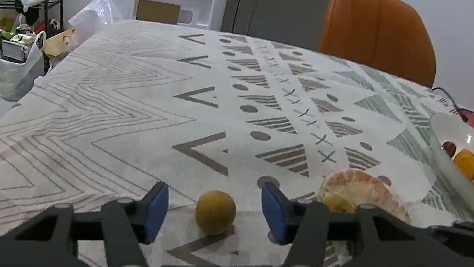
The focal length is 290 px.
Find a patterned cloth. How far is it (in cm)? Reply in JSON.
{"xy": [142, 113], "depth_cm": 25.0}
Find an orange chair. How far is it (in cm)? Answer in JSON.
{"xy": [378, 32], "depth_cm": 74.1}
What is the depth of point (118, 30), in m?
0.41
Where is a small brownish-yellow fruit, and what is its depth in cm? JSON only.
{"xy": [215, 212], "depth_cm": 15.9}
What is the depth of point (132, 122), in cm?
23.7
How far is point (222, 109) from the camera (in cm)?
27.9
